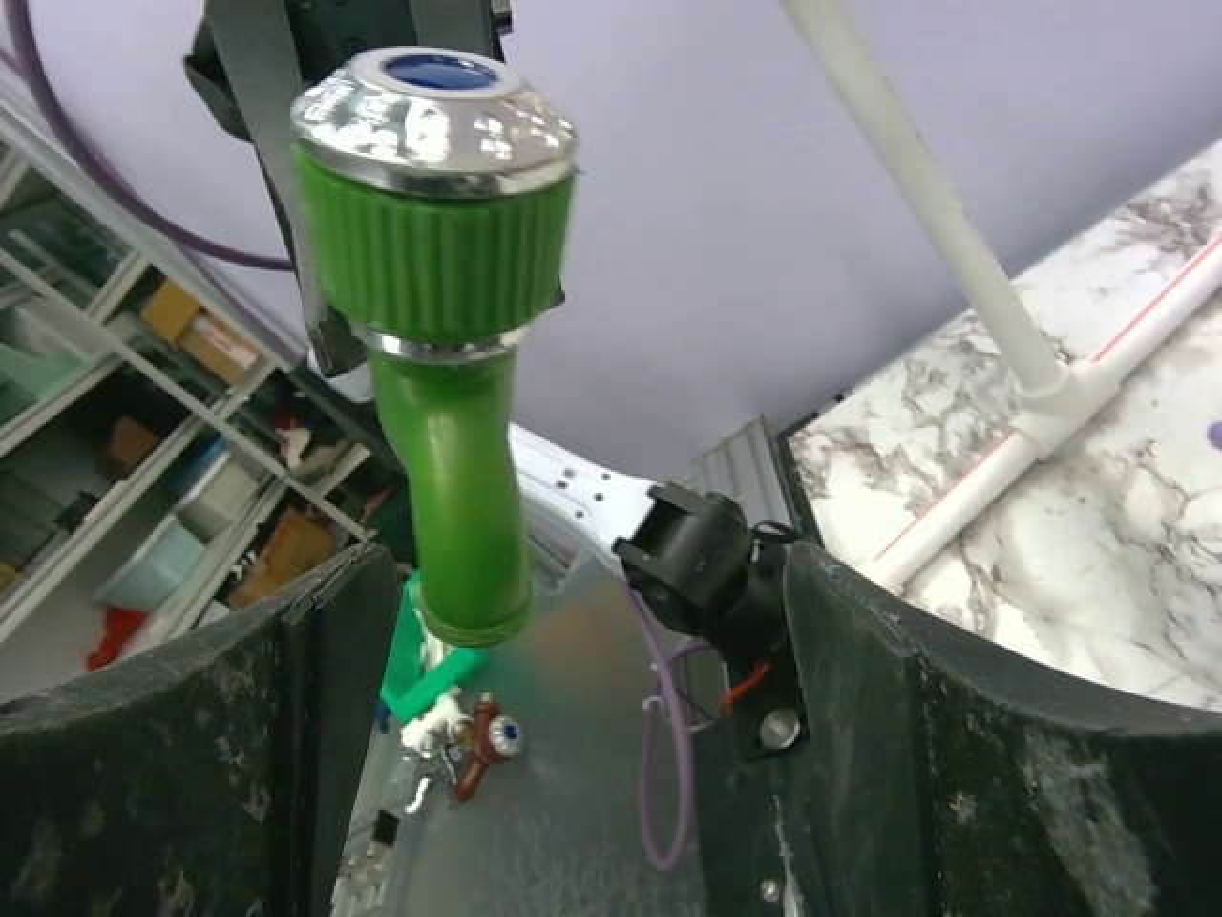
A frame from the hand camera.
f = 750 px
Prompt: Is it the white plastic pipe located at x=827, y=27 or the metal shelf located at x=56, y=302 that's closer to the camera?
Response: white plastic pipe

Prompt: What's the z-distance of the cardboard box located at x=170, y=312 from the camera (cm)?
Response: 222.2

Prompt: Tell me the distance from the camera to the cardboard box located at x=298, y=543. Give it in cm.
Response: 254.1

